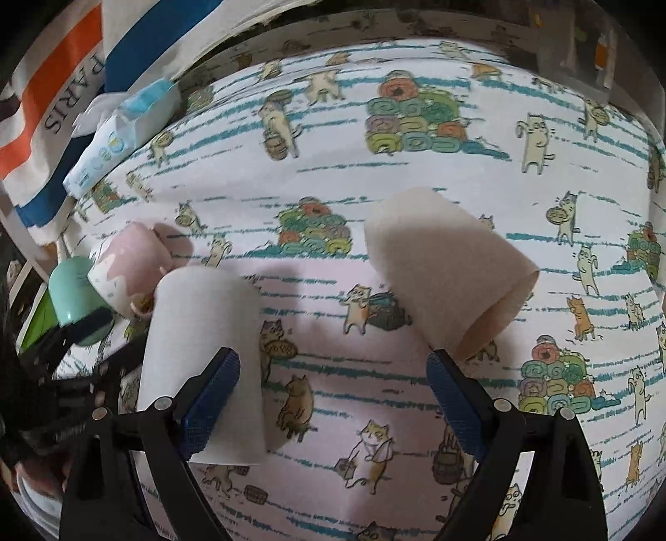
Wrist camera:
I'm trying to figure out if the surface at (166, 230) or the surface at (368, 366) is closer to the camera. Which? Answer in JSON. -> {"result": "surface at (368, 366)"}
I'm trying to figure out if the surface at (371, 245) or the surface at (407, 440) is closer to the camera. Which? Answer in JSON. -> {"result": "surface at (407, 440)"}
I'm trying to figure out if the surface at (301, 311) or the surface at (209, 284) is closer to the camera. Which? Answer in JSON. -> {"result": "surface at (209, 284)"}
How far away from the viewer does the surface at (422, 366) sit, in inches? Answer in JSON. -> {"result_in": 6.0}
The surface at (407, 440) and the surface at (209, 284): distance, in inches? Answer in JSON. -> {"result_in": 6.1}
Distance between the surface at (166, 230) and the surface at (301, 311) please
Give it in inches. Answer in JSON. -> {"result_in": 9.0}
